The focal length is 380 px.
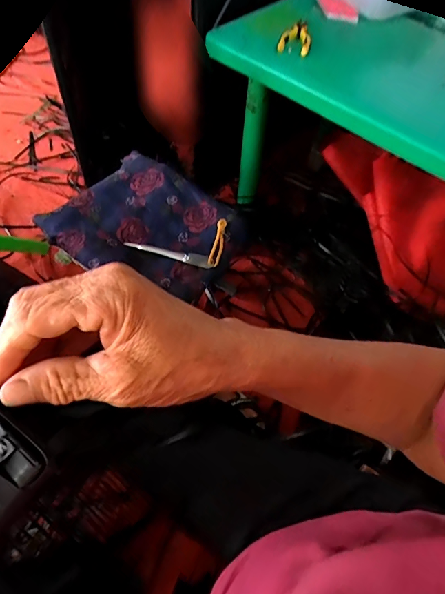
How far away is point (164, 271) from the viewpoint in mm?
737

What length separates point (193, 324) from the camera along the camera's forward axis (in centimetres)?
19.2

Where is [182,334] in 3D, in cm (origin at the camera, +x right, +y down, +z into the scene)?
(-1.9, 1.8, 18.4)

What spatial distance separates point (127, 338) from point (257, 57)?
2.701 ft

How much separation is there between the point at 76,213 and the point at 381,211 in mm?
756

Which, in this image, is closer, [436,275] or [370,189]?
[436,275]

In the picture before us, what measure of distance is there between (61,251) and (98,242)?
0.296 feet

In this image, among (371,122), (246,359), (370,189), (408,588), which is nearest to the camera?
(246,359)

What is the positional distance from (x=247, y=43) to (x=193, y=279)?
1.716ft

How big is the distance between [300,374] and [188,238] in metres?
0.601

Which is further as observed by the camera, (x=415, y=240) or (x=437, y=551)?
(x=415, y=240)

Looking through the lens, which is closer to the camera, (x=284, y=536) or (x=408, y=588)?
(x=408, y=588)

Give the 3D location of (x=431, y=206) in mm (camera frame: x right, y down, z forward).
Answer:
(550, -238, 1010)

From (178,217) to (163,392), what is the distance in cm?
66.4

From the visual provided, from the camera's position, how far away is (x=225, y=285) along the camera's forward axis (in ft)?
3.471

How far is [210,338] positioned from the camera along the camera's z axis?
0.194 meters

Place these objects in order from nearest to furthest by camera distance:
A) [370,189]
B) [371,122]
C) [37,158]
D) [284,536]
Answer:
[284,536] < [371,122] < [370,189] < [37,158]

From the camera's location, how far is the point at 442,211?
1.005m

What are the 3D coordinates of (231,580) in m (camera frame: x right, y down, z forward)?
(0.008, 0.258, 0.349)

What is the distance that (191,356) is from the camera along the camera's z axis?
18.3 cm

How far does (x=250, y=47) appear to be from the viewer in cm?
81.1

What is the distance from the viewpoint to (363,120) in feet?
2.236

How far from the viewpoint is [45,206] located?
1185mm
